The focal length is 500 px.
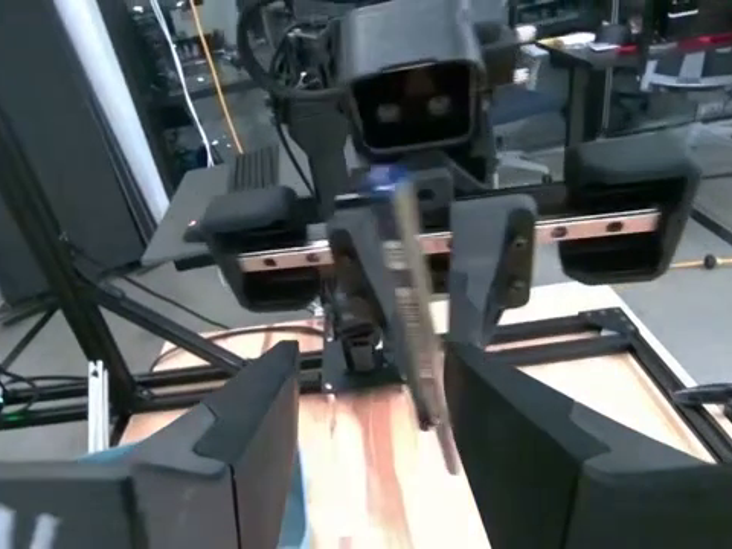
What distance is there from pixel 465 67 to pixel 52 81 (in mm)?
3194

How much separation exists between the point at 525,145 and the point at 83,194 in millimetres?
2981

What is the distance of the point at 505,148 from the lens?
3.66m

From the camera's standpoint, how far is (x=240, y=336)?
0.88 metres

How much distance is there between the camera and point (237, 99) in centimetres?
335.0

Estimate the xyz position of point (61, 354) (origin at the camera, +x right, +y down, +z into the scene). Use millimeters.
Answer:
(-1571, 414, 2435)

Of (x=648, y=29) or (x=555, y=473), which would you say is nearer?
(x=555, y=473)

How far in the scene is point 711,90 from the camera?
326.0 centimetres

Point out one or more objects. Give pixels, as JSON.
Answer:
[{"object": "pencil", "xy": [418, 343]}]

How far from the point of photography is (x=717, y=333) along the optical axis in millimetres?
2006

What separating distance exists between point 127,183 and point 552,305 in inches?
116.34

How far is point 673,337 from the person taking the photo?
201.0 cm

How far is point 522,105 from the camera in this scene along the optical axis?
10.565 ft

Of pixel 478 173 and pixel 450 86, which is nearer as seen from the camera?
pixel 450 86

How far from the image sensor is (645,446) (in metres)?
0.07

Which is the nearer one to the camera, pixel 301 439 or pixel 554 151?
pixel 301 439

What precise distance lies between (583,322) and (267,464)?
759 millimetres

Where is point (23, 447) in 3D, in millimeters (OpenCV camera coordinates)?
(-1400, 708, 1910)
